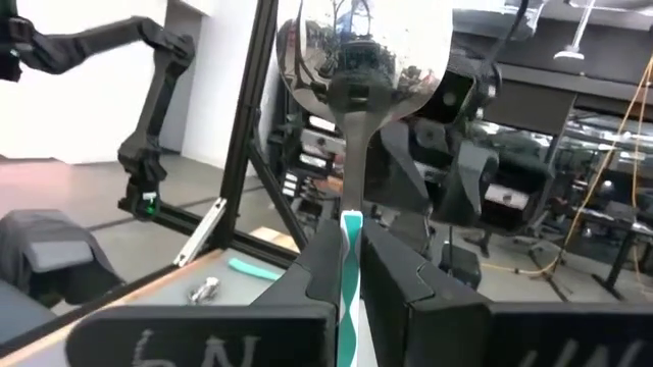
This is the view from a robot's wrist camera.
Can you tell me whether the bowl at [363, 46] or pixel [602, 72] is closer to the camera?

The bowl at [363, 46] is nearer.

Has the teal-handled spoon at [351, 133] got more than 0.05m of space between it and the camera? (yes/no)

Yes

Is pixel [546, 25] less than 2m from the camera? (yes/no)

No

distance camera pixel [566, 246]
Use m.

Pixel [566, 246] sits about 3.81m away.

